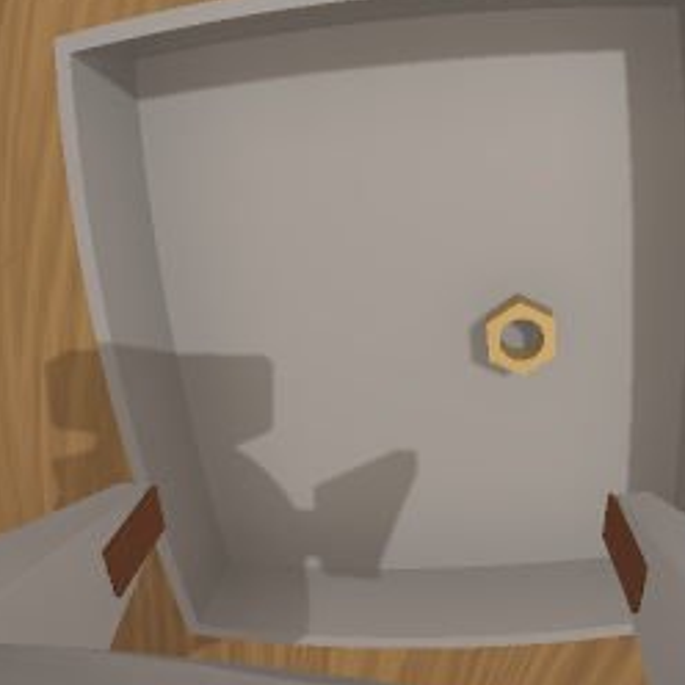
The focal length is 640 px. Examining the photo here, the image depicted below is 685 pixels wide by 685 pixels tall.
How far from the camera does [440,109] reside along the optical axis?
16.7cm

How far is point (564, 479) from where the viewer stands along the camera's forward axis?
200mm

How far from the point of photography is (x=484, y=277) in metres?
0.18

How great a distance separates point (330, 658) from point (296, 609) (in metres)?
0.06

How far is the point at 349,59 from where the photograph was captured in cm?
16.8

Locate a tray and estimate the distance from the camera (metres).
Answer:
(374,274), 0.188 metres

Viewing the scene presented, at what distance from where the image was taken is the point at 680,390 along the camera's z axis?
0.18m

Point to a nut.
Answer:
[528,352]

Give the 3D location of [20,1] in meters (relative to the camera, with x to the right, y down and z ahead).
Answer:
(-0.117, -0.113, 0.183)

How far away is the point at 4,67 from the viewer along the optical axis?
0.631 ft

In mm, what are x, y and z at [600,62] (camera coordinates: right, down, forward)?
(70, -77, 154)

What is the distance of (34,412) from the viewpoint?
0.24m

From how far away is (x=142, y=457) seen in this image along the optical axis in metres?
0.18
